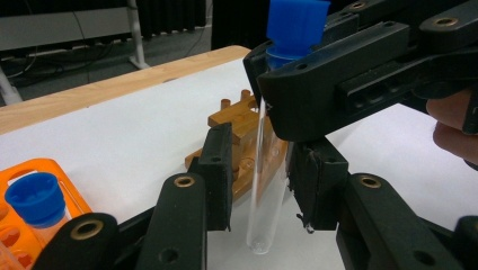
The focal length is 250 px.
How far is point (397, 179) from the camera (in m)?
0.286
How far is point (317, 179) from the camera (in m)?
0.069
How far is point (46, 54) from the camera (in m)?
1.734
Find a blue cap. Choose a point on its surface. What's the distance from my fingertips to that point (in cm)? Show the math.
Where the fingertips would meet: pixel (259, 151), depth ≈ 11.4 cm
Blue cap: pixel (34, 195), depth ≈ 9.4 cm
Forward = object depth - fingertip depth = 9.4 - 11.4 = -2.0 cm
Right of the fingertips ≈ -8.9 cm
Down from the fingertips ≈ 1.6 cm
Distance = √(forward² + right² + down²) = √((-2.0)² + (-8.9)² + 1.6²) = 9.3 cm
